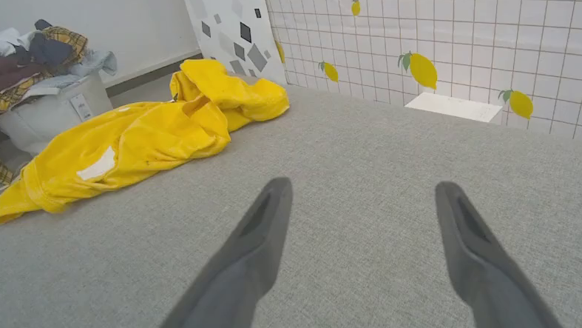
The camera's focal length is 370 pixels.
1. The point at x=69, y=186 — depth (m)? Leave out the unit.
0.379
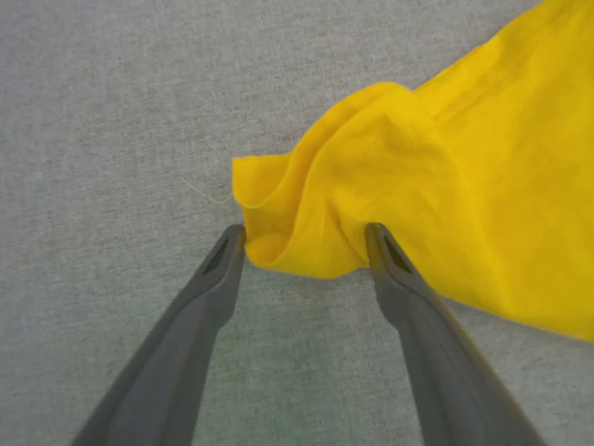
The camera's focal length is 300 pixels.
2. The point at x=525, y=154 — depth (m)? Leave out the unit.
0.120
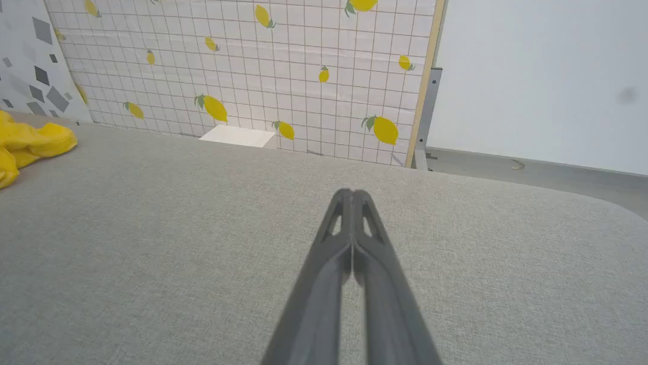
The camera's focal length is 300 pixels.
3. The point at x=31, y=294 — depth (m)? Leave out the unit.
0.257
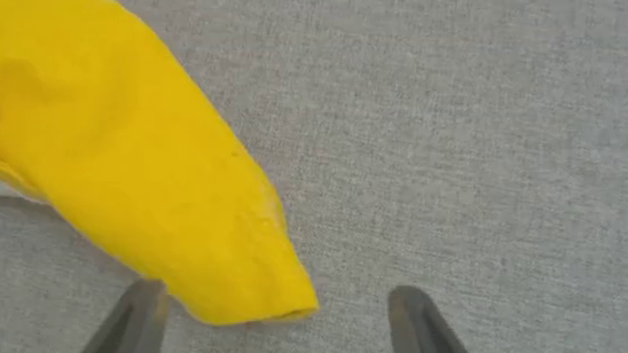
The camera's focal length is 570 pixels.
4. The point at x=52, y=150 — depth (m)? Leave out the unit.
0.141
